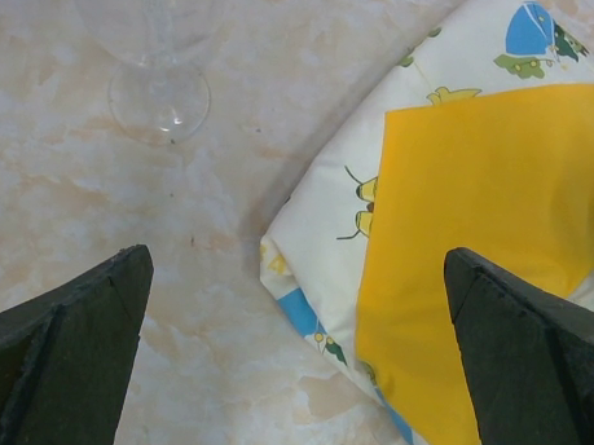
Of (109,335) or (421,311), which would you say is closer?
(109,335)

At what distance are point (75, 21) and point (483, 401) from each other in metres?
0.351

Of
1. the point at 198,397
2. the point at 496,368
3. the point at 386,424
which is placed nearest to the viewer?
the point at 496,368

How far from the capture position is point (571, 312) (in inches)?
3.79

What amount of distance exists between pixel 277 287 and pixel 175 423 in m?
0.103

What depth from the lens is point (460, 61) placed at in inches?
14.12

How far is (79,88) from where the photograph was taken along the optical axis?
13.29 inches

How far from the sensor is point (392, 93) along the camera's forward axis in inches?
13.78

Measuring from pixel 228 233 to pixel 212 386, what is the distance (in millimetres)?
98

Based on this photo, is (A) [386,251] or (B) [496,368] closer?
(B) [496,368]

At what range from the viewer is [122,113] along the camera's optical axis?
0.340 m

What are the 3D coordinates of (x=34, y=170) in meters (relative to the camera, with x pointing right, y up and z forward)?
(-0.170, 0.034, 0.322)

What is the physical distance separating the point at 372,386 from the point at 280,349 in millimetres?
63

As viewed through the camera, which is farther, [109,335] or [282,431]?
[282,431]

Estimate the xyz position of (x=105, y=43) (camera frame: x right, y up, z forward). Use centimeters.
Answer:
(-8.6, 8.0, 22.1)

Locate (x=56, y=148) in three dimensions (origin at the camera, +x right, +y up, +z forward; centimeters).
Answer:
(-15.8, 4.9, 32.7)

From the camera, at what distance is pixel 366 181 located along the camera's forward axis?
0.334m

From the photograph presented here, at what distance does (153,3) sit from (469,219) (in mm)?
239

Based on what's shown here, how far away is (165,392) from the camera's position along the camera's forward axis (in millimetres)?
316

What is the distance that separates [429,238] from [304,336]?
0.103m

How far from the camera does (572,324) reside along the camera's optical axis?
0.089 metres

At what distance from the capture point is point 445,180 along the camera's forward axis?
339 millimetres

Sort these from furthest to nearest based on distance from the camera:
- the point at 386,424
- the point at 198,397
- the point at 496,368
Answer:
the point at 386,424, the point at 198,397, the point at 496,368
